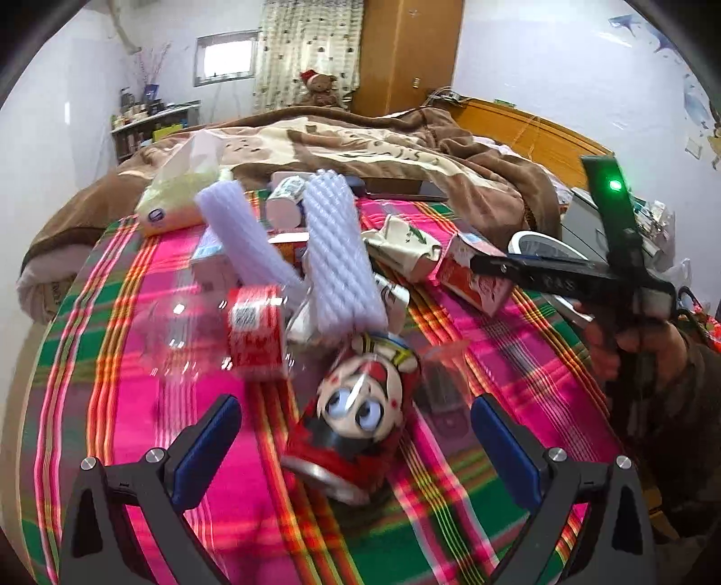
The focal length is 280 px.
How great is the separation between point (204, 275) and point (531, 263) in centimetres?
24.1

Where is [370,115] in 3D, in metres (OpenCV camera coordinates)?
(0.098, -1.643, 1.851)

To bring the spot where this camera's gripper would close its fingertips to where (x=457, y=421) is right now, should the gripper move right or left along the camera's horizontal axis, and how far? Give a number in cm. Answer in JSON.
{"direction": "right", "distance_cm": 6.8}

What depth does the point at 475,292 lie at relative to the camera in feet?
0.780

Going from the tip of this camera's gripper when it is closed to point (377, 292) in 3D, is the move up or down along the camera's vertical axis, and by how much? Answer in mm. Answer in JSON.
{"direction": "up", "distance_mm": 48}

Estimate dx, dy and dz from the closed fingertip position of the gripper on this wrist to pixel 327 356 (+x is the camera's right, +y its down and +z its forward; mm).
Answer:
(-22, -5, 69)

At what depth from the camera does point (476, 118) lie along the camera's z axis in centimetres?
137.5

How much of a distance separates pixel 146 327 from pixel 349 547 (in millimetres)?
172

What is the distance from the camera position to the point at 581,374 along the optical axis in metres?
0.206

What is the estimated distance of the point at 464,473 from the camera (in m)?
0.144

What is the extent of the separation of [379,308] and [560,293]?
11.7 cm

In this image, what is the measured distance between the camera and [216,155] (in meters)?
0.293

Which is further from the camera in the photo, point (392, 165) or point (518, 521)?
point (392, 165)

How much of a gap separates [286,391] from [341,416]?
0.236 ft

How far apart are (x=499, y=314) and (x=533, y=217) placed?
0.741m

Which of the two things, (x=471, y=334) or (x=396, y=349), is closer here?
(x=396, y=349)

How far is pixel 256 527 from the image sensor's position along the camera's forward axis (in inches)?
4.34

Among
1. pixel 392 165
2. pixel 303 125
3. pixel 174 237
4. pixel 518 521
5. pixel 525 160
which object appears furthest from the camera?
pixel 303 125

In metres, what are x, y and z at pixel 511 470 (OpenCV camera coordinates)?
(0.051, 0.051, 0.071)

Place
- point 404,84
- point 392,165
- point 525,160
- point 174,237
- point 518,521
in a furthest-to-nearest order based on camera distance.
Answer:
point 404,84 > point 525,160 > point 392,165 > point 174,237 > point 518,521

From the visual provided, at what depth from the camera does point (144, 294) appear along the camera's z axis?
8.59 inches

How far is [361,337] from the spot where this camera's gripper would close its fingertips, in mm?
29

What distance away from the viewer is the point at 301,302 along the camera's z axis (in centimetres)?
21.0

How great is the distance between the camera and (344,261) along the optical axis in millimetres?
148

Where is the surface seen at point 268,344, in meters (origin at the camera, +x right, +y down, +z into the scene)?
(-0.048, 0.015, 0.144)

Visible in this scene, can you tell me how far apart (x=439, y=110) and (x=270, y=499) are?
1926mm

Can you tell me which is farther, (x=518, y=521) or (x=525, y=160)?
(x=525, y=160)
